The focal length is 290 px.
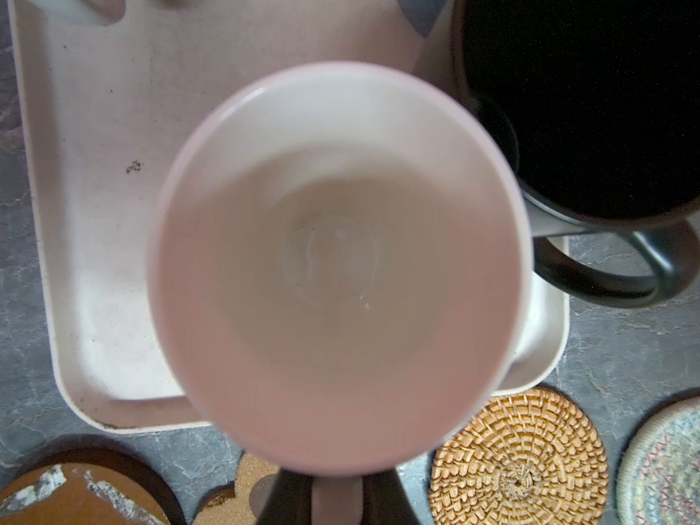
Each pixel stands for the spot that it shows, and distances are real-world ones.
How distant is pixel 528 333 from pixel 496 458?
2.77 inches

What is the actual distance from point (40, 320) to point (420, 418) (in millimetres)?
204

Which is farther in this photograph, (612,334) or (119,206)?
(612,334)

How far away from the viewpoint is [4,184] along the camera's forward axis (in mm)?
148

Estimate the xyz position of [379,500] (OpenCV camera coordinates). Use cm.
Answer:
(0.6, 4.6, 6.2)

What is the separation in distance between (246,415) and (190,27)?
18.0 cm

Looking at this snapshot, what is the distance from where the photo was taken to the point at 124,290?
6.07 inches

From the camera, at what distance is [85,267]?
152 mm

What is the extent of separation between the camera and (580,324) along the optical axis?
0.183 meters

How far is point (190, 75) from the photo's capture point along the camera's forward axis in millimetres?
151

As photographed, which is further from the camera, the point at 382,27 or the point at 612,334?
the point at 612,334

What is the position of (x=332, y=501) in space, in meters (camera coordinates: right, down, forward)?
(-0.004, 0.047, 0.063)

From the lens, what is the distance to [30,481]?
5.74 inches

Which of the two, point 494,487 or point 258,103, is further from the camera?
point 494,487

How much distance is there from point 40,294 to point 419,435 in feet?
0.669

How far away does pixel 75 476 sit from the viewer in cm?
14.8

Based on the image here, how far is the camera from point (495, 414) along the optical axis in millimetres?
175
